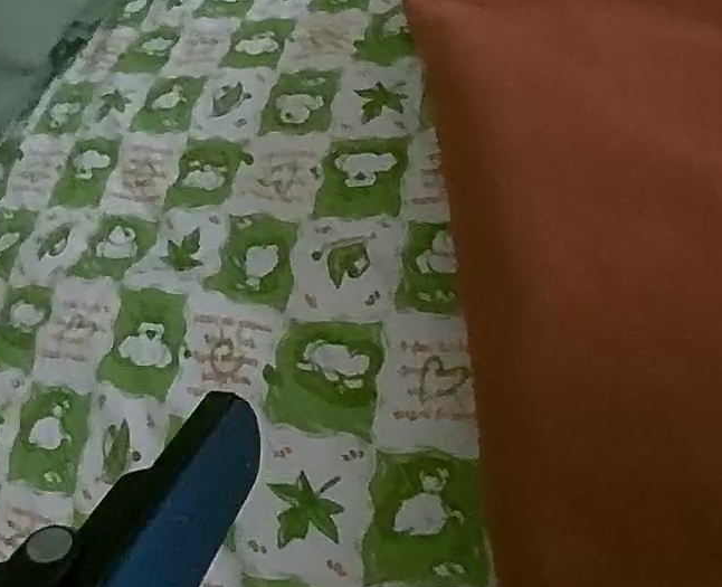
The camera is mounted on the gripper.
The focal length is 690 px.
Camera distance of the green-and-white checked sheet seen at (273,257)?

About 28.3cm

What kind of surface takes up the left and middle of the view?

It is a fabric printed with a patchwork of squares, including animals and leaves.

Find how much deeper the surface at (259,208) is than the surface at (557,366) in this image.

About 12.1cm

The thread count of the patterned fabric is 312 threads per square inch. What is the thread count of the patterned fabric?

The patterned fabric has a thread count of 312 threads per square inch.

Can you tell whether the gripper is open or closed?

No, only one dark blue and black finger is clearly in view, so it isn't possible to tell.

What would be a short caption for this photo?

Patterned fabric beside plain orange-brown material

